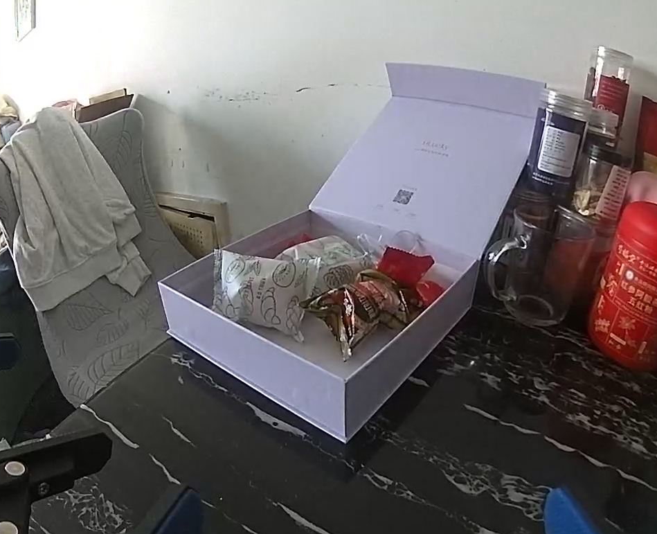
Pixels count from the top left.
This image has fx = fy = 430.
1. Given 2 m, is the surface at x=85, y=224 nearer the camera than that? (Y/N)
Y
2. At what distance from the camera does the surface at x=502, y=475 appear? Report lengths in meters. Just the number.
0.250
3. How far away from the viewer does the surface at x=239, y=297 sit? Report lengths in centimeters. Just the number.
37.4
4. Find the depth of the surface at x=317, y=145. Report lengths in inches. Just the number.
31.7
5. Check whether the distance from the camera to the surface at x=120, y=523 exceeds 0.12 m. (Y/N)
Y
